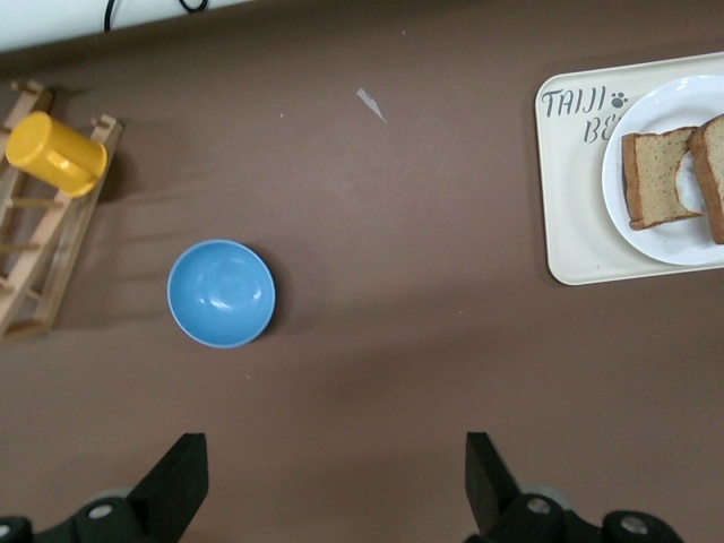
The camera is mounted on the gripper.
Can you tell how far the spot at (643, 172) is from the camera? 52.2 centimeters
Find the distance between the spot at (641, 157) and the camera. 52.0 centimeters
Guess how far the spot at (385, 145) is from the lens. 56.2 centimeters
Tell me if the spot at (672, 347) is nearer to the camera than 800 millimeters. yep
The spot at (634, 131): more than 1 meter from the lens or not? nope
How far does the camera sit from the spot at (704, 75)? 52.9 centimeters
